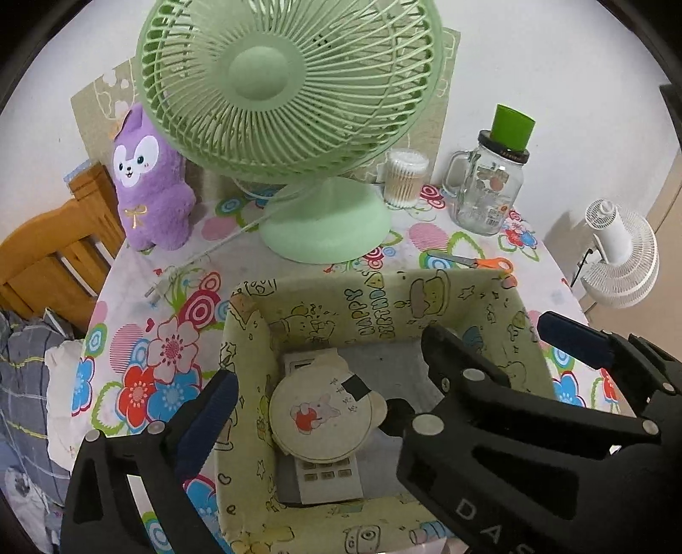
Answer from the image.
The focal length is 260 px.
From where the picture was taken, the point at (526, 257) is about 31.8 centimeters away.
The estimated depth of the point at (266, 161) from the camera is 16.0 centimeters.
The estimated depth of the point at (365, 125) from the camera is 14.1 centimeters.
The estimated depth of the point at (374, 139) from the camera is 16.1 centimeters.
